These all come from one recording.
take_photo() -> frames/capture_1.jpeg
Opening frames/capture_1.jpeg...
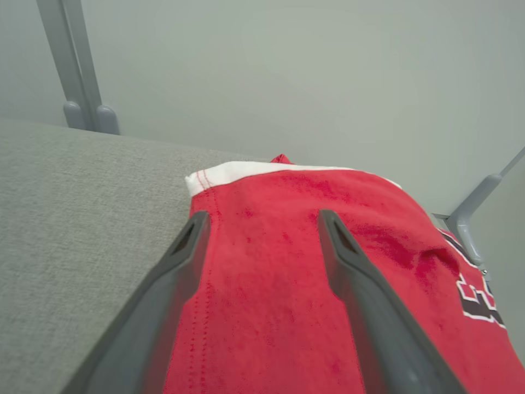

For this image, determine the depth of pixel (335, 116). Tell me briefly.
Around 58.8 cm.
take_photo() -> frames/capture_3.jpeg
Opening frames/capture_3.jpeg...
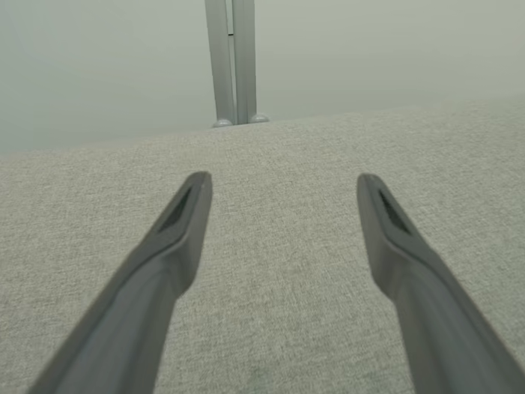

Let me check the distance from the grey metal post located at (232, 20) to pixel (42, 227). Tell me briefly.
approx 47.7 cm
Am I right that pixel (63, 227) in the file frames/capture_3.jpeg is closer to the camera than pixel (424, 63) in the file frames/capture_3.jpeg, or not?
Yes.
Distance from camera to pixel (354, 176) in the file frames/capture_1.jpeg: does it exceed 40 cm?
No.
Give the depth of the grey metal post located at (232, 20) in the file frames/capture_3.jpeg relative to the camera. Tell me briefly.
Estimated at 58.4 cm.
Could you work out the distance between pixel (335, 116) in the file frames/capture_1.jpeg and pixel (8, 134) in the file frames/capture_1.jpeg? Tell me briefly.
They're about 54.5 cm apart.
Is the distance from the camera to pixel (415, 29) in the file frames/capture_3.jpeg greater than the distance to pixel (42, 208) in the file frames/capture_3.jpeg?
Yes.
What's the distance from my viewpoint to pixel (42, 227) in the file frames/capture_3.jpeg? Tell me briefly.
Roughly 23.5 cm.
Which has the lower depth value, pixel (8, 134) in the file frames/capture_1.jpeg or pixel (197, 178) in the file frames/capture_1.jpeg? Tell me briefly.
The nearer one is pixel (197, 178) in the file frames/capture_1.jpeg.
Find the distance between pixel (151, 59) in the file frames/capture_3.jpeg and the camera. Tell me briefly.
Estimated at 59.1 cm.
